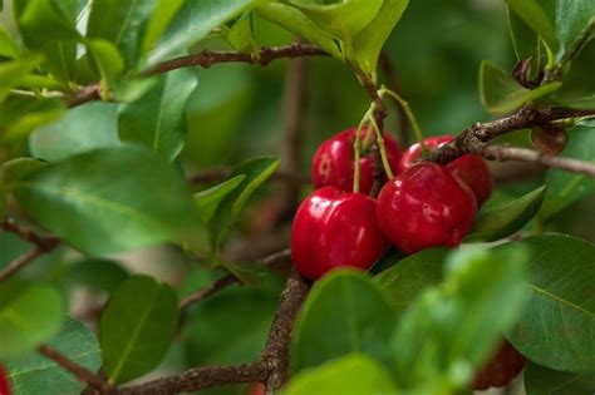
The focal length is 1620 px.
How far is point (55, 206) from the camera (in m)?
0.281
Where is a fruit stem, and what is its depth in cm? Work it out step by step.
Location: (407, 113)
Edge pixels: (383, 85), (427, 152)
Apparent size = sqrt((427 - 383)^2 + (152 - 85)^2) = 80 px
Actual size: about 1.8 cm
Distance = focal length * actual size / apparent size = 1620 * 1.8 / 80 = 36.5 cm
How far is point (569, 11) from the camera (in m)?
0.320
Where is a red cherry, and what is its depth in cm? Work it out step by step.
Location: (426, 208)
Edge pixels: (377, 216), (475, 201)
Apparent size = sqrt((475 - 377)^2 + (216 - 201)^2) = 99 px
Actual size: about 2.0 cm
Distance = focal length * actual size / apparent size = 1620 * 2.0 / 99 = 32.7 cm
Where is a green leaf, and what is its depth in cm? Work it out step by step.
Location: (111, 201)
Edge pixels: (8, 186), (193, 208)
Apparent size = sqrt((193 - 8)^2 + (208 - 186)^2) = 186 px
Actual size: about 3.2 cm
Distance = focal length * actual size / apparent size = 1620 * 3.2 / 186 = 27.9 cm
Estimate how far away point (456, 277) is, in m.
0.250
